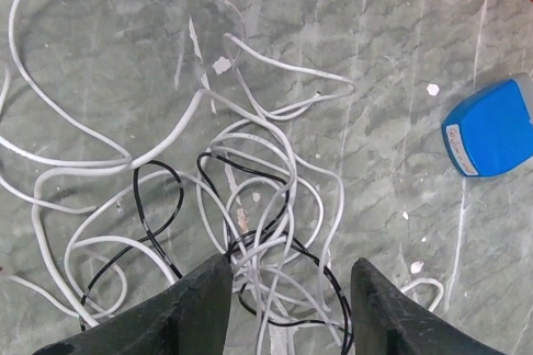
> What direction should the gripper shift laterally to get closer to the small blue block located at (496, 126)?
Right
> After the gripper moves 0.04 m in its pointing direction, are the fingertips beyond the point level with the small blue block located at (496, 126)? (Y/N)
N
